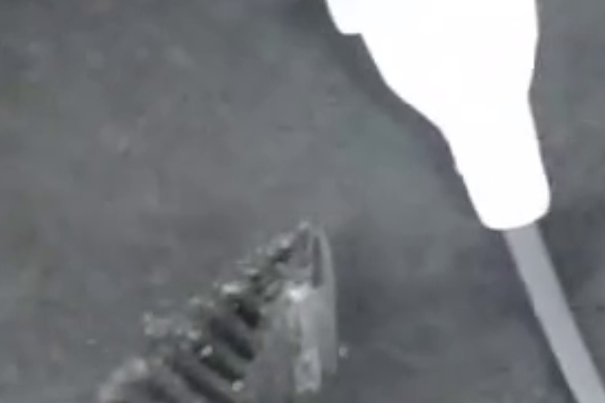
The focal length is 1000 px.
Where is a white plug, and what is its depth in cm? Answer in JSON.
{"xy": [439, 5], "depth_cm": 10.9}
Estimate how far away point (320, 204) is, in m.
0.137
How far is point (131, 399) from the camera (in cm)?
9.7
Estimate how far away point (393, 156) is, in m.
0.134
